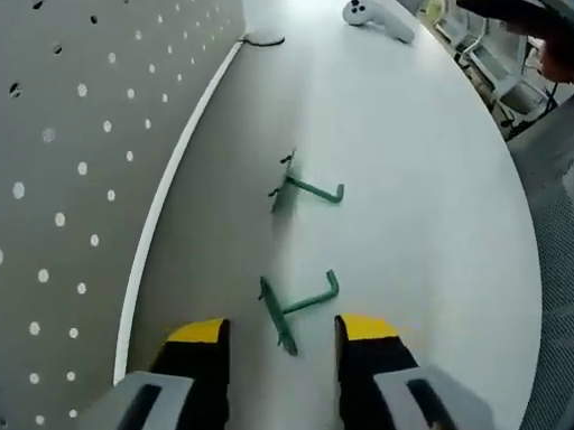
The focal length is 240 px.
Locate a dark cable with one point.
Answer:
[265,45]

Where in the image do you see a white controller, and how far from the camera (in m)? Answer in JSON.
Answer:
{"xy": [376, 16], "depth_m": 0.265}

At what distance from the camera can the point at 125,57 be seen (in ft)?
0.270

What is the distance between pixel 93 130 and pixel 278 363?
15.4 centimetres

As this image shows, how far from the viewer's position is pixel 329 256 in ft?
0.459

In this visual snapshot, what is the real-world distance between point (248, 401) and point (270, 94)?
0.241m

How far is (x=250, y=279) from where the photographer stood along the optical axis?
13.4 centimetres

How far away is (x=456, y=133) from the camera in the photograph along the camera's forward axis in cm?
19.0

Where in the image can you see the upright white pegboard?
(42, 159)

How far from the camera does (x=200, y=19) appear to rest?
0.140m

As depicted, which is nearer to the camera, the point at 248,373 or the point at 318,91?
the point at 248,373

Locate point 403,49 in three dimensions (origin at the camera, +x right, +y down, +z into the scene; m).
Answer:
(0.180, -0.251, 0.265)

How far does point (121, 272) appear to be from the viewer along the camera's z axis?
113 millimetres

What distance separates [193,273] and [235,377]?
6.8 cm

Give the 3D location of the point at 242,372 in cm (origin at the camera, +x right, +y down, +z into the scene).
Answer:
(-2.4, 8.9, 11.1)

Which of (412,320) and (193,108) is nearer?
(412,320)

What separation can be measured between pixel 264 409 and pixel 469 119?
0.337 meters

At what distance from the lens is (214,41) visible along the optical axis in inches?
7.13

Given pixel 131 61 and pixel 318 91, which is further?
pixel 318 91

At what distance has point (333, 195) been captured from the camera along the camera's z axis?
0.508 feet
